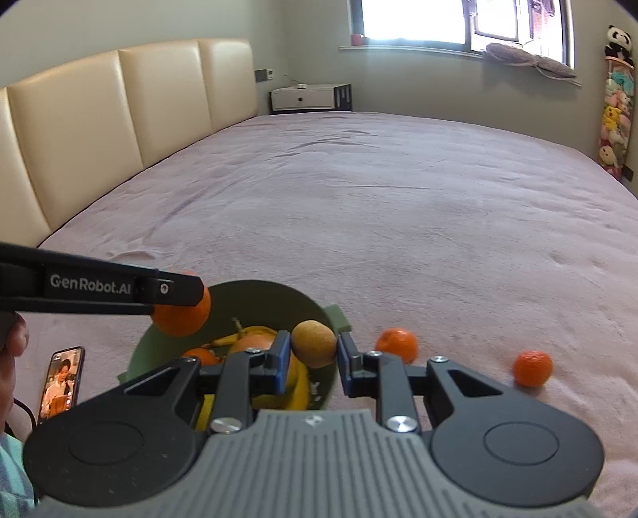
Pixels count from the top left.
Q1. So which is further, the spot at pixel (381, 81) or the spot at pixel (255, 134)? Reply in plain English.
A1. Between the spot at pixel (381, 81) and the spot at pixel (255, 134), the more distant from the lens is the spot at pixel (381, 81).

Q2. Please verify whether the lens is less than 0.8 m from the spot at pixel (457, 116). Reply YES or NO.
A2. NO

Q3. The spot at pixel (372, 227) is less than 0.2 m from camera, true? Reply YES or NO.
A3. NO

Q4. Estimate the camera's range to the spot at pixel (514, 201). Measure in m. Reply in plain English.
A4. The spot at pixel (514, 201) is at a depth of 0.57 m.

